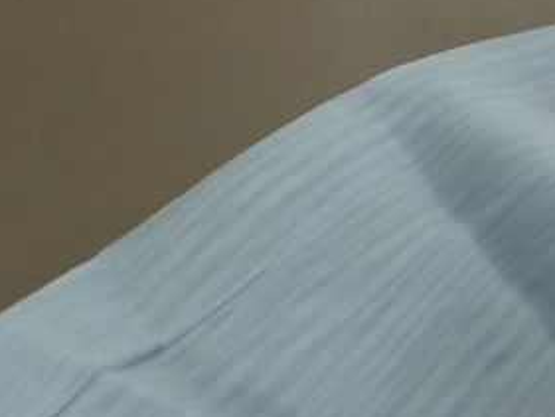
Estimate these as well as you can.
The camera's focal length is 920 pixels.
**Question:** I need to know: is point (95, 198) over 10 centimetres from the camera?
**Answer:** Yes.

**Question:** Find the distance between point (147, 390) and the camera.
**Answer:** 19.7 centimetres.

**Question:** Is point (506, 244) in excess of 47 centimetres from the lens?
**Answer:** No.

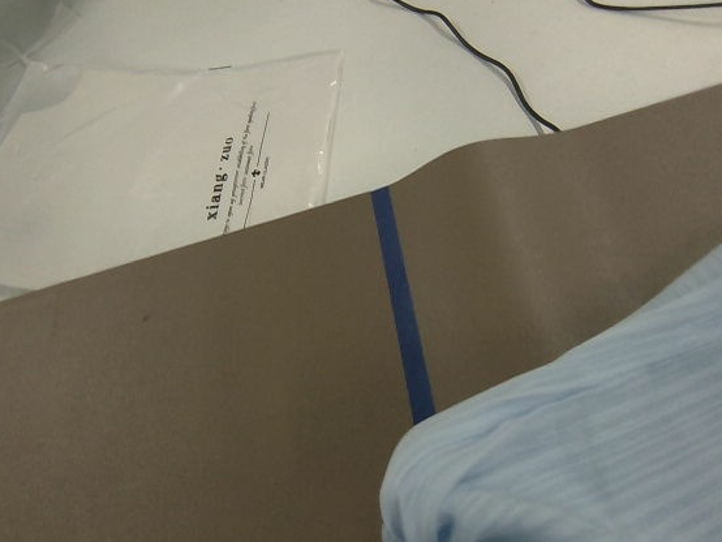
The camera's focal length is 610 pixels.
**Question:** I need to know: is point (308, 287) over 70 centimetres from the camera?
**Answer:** No.

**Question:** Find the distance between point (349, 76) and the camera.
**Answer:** 53.5 centimetres.

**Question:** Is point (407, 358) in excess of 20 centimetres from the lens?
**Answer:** Yes.

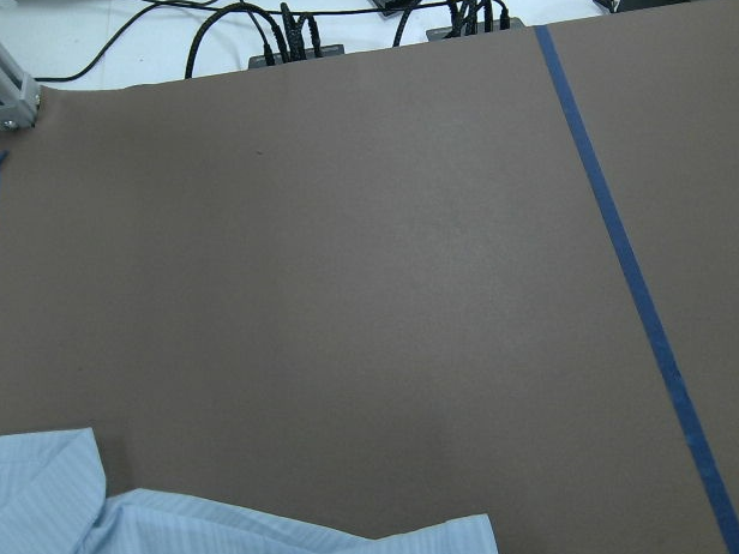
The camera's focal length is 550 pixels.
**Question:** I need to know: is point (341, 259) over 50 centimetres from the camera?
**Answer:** No.

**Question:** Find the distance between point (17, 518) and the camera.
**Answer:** 28.7 centimetres.

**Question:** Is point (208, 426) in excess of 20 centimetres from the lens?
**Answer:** Yes.

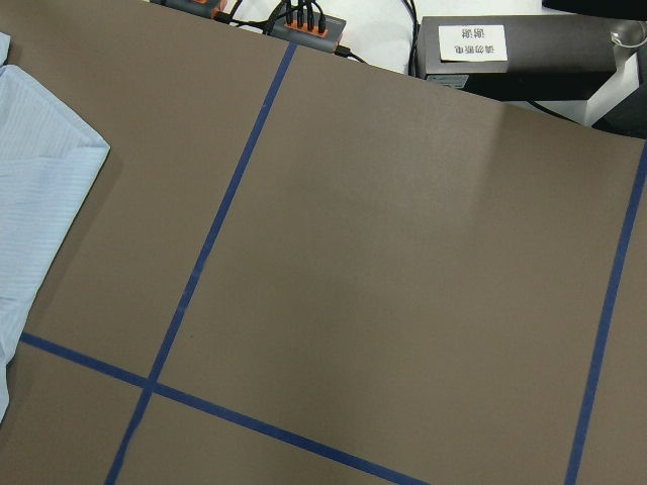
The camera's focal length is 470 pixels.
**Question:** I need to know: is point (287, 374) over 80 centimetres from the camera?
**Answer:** No.

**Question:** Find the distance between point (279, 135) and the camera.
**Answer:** 51.1 centimetres.

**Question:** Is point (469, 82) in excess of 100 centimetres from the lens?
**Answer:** No.

